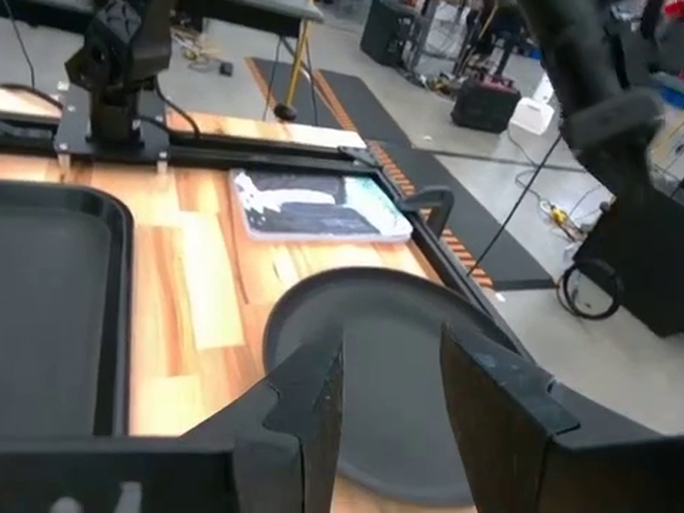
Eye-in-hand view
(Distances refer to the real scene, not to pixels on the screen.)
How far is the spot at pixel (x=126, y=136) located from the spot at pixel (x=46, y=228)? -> 16.9 cm
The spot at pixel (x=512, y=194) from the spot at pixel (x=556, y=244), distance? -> 58.5 cm
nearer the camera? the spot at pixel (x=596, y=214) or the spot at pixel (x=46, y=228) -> the spot at pixel (x=46, y=228)
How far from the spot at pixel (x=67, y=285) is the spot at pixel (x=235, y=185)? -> 24.6 cm
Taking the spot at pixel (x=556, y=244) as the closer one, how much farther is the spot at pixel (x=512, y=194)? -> 45.0 cm
